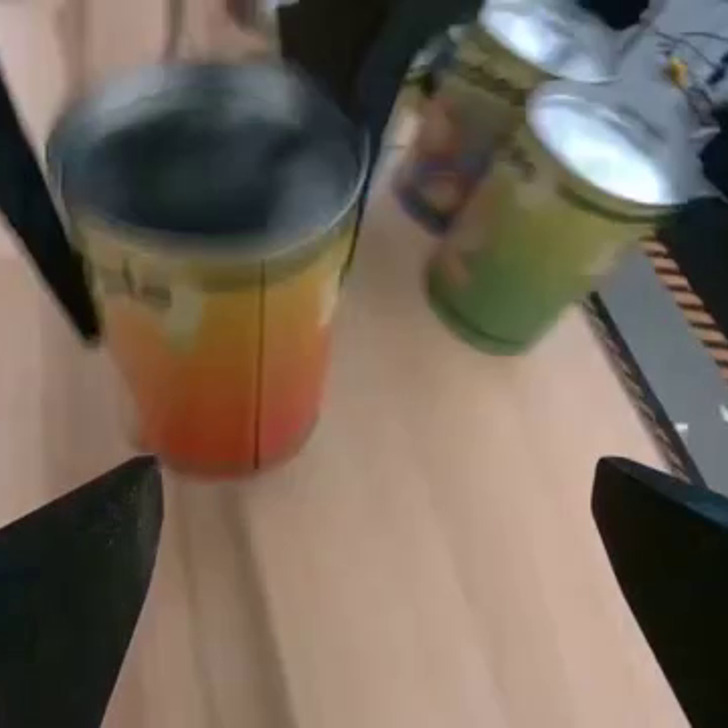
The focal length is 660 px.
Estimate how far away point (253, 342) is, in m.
0.154
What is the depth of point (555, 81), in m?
0.255
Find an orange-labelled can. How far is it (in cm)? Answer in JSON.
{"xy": [215, 284], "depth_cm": 13.7}
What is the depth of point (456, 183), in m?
0.313
